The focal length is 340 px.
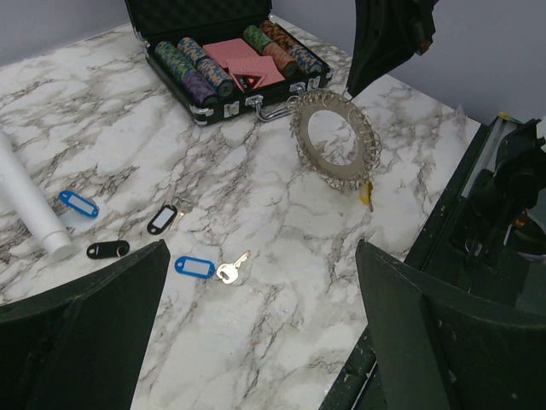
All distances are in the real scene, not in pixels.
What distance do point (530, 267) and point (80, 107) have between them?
0.734m

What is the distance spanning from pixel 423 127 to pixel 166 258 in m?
0.630

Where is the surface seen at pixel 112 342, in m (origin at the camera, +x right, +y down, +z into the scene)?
(-0.049, 0.040, 0.100)

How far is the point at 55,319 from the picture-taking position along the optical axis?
2.92 inches

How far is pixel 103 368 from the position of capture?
0.095 m

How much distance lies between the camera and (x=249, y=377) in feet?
1.132

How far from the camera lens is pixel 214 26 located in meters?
0.672

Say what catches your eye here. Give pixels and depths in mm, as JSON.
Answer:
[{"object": "marble table", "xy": [281, 248], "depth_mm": 440}, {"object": "white cylinder", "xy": [29, 201], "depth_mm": 388}, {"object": "yellow tag", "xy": [365, 192], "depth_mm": 520}, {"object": "open poker chip case", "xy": [230, 106], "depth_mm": 539}, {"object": "blue-tagged key", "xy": [195, 266], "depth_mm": 403}, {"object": "black-tagged key", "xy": [161, 219], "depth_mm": 434}]

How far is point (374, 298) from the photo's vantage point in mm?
125

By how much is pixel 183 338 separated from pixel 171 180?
0.221 metres

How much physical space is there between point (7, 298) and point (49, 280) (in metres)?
0.041

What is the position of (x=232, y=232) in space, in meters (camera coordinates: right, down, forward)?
(-0.057, 0.031, 0.443)

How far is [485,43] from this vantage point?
65.0 cm

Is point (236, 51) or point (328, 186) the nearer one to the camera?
point (328, 186)

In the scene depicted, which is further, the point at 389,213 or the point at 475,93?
the point at 475,93

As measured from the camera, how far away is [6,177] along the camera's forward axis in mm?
399

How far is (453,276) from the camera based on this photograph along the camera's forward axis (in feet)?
1.501

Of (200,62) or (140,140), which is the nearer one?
(140,140)
